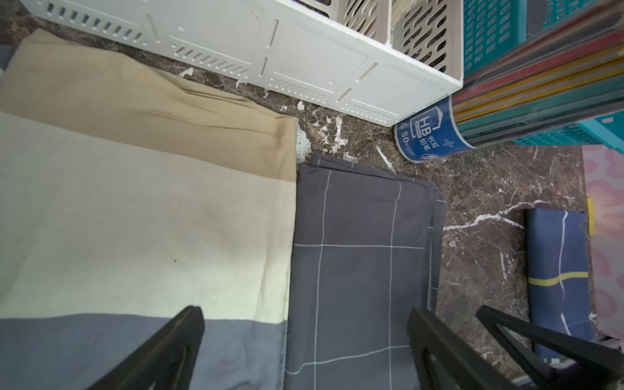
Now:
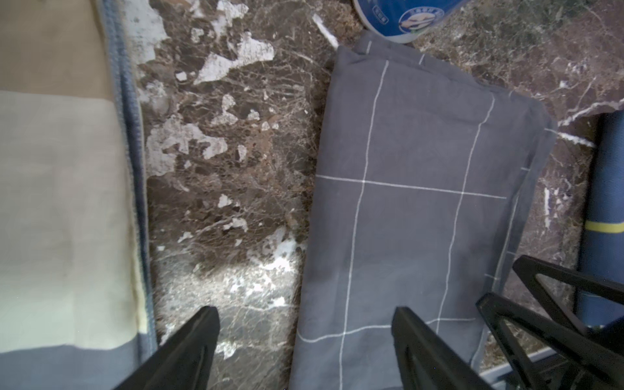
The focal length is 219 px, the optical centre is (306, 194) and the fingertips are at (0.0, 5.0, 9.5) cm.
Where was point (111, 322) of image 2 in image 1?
[279, 306]
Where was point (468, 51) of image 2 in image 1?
[449, 169]
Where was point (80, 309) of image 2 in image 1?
[265, 294]
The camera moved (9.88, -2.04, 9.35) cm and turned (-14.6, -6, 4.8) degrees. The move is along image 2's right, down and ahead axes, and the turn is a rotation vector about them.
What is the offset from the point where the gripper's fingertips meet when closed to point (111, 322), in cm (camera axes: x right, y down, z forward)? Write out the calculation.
In image 1: (279, 306)
Lens distortion: small
With the camera's turn undone = (279, 306) rotated by (14.6, 6, -4.8) degrees = (310, 243)
Disparity in x = 310 - 111 = 199 px
Pixels from centre = 310 - 306 = 4 px
Depth = (focal length · move right - pixels from centre · move ahead) / disparity = (219 · 9.88 - 4 · 9.35) / 199 = (2163.72 - 37.4) / 199 = 2126.32 / 199 = 10.7 cm
Right of the camera ≈ -9.5 cm
Down from the camera ≈ 5.9 cm
Offset = (right, down, depth) - fingertips = (-9.5, 5.9, 10.7) - (0.0, 5.0, 9.5) = (-9.5, 0.9, 1.2) cm
Between the fingers? no
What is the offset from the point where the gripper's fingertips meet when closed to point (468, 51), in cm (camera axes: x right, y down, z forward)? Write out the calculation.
In image 1: (449, 169)
Lens distortion: small, but non-square pixels can throw off triangulation
Depth ≈ 17.0 cm
Right of the camera ≈ 12.7 cm
Down from the camera ≈ -10.4 cm
Offset = (right, down, depth) - fingertips = (12.7, -10.4, 17.0) - (0.0, 5.0, 9.5) = (12.7, -15.4, 7.5) cm
Between the fingers? no
